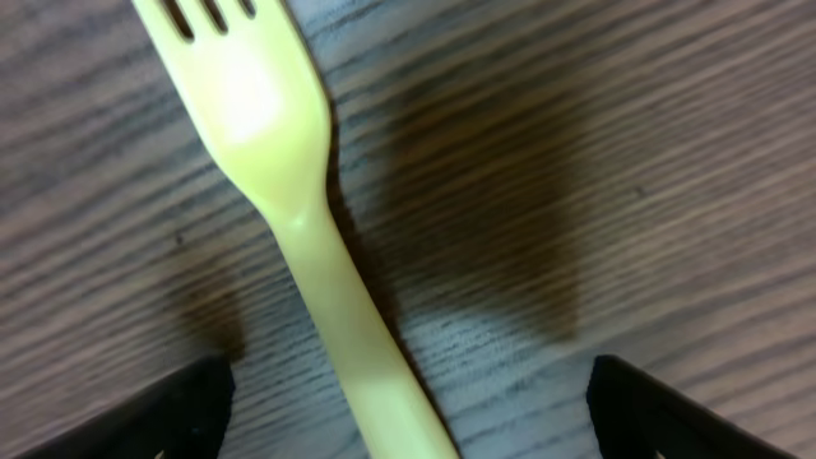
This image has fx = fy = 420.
Along the gripper's pointing direction, the yellow fork lies ahead of the fingertips by 7 mm.
In the gripper's frame, the yellow fork sits relative to its pointing line, up or down, at 67 mm up.
Centering the tool tip on the yellow fork calls for a sideways translation of 30 mm to the left.
